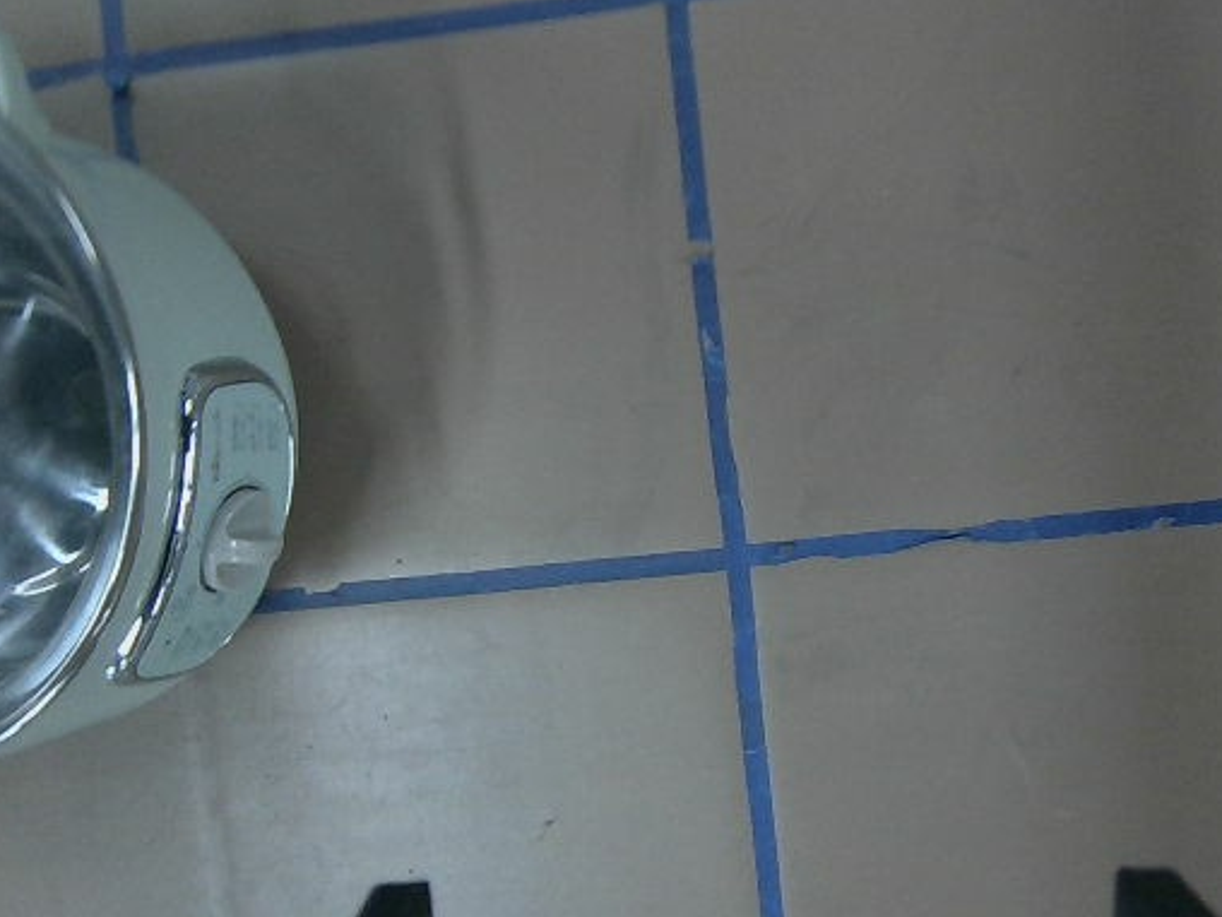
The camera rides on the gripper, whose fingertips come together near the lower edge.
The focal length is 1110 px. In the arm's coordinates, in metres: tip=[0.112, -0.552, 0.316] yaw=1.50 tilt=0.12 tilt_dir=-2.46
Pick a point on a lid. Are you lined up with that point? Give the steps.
Lid: at (22, 393)
Spot straight below the gripper: (774, 626)
Error right in the image ≈ -0.299 m
Error up in the image ≈ 0.100 m
Image right, in the arm's axes = (cos(yaw), sin(yaw)) = (cos(1.50), sin(1.50)) = (0.071, 0.997)
Image up, in the arm's axes = (-sin(yaw), cos(yaw)) = (-0.997, 0.071)
Move = error right · image right + error up · image up = -0.299 · (0.071, 0.997) + 0.100 · (-0.997, 0.071) = (-0.121, -0.291) m
Target = tip + move = (0.112, -0.552) + (-0.121, -0.291) = (-0.009, -0.843) m
Length of the move = √((-0.121)² + (-0.291)²) = 0.315 m
Lined up (within 0.02 m)? 0.315 ≥ 0.02, so no
